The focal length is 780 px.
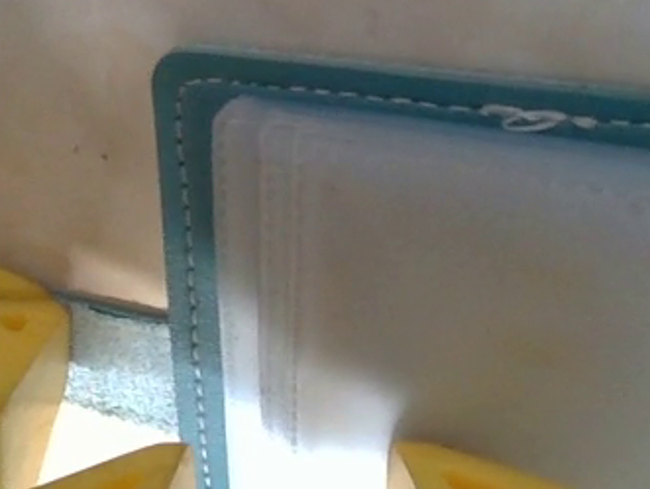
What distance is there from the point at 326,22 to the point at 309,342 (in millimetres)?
38

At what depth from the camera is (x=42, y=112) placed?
0.343 feet

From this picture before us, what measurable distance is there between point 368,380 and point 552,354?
0.022 metres

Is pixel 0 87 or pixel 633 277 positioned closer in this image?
pixel 633 277

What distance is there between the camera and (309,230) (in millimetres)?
87

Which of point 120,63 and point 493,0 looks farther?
point 120,63

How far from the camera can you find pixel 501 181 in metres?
0.077

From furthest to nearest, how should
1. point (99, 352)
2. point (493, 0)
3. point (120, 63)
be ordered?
point (99, 352) → point (120, 63) → point (493, 0)

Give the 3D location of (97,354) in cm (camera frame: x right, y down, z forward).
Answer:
(-3.6, 1.7, 12.2)

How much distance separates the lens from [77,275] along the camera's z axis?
0.385 feet

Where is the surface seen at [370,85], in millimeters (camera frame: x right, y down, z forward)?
(5, -17, 82)

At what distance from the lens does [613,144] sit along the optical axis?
0.247 feet

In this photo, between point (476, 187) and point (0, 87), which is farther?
point (0, 87)

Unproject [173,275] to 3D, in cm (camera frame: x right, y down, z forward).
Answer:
(-2.0, 0.4, 10.3)

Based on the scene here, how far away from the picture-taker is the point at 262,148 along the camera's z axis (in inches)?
3.36

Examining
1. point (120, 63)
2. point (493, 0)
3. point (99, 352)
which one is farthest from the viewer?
point (99, 352)

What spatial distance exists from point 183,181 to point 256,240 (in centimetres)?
1.3

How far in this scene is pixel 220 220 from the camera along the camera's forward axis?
9.3cm

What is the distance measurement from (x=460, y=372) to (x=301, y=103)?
0.034 metres

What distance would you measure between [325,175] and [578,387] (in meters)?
0.034

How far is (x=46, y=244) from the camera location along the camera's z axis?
0.383 feet

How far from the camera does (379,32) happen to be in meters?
0.082

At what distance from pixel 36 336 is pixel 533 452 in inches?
2.56
